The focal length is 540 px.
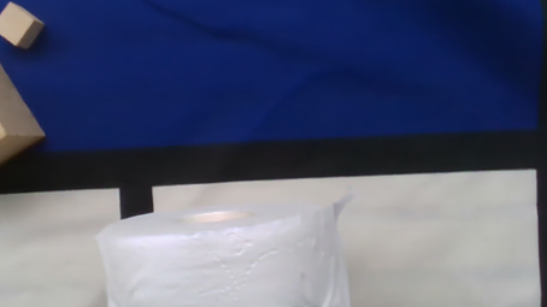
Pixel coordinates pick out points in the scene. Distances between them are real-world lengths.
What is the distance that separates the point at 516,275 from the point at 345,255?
0.357 ft

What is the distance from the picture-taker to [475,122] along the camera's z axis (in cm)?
35.6

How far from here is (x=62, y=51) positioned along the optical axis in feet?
1.12

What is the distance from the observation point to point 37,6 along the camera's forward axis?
34.1cm

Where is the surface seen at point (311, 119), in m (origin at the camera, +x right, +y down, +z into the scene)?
(0.024, -0.022, 0.351)

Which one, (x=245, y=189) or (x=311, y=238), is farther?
(x=245, y=189)

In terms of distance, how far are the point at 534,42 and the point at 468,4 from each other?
1.87 inches

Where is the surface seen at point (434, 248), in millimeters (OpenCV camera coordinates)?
(102, 61, 356)

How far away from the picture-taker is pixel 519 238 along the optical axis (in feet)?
1.18

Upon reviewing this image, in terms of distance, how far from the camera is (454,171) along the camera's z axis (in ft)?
1.17

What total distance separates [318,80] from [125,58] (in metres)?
0.12

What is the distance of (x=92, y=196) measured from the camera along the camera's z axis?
34.4 cm

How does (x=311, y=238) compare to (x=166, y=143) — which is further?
(x=166, y=143)

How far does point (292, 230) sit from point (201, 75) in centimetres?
16.1

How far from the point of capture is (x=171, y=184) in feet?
1.14

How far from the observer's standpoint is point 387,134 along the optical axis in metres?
0.35

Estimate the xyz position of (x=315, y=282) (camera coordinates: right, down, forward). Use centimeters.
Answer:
(1.7, 5.2, 22.2)

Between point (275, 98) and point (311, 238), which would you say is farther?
point (275, 98)

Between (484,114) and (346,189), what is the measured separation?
0.10 metres

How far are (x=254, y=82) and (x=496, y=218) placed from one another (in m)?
0.18

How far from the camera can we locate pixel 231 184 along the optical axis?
349mm
